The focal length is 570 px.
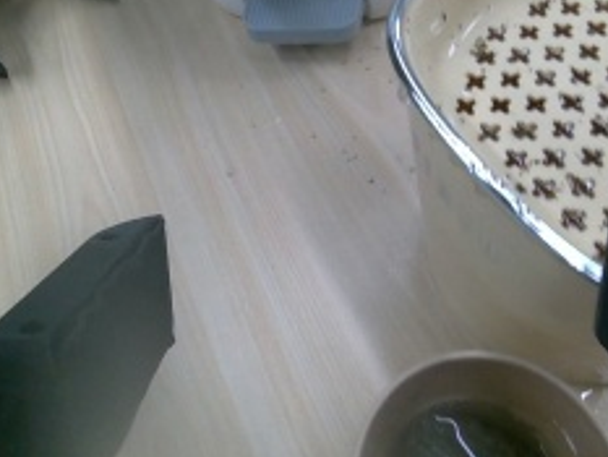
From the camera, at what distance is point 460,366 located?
0.568 feet

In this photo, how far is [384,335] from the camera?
25.8cm

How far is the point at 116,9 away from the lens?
0.389 m

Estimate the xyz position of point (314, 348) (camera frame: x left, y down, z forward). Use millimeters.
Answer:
(-5, 55, 261)

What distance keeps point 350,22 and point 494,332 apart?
18.0 centimetres

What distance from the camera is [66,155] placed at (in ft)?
1.108

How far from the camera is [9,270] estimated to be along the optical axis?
30.8 centimetres

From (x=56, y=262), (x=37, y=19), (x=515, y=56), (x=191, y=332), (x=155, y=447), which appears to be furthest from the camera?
(x=37, y=19)

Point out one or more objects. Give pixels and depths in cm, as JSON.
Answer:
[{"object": "cup", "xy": [491, 455], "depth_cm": 19.6}]

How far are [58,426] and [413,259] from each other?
0.721 ft

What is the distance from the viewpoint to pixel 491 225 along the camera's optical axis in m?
0.154

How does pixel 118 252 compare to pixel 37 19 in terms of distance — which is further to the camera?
pixel 37 19

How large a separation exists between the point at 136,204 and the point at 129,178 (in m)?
0.019

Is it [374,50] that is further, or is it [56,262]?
[374,50]

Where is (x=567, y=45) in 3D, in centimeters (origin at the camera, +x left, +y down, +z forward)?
(-8.9, -6.2, 18.5)

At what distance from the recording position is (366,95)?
0.319 metres

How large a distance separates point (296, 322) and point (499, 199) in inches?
5.79

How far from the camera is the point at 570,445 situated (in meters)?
0.172
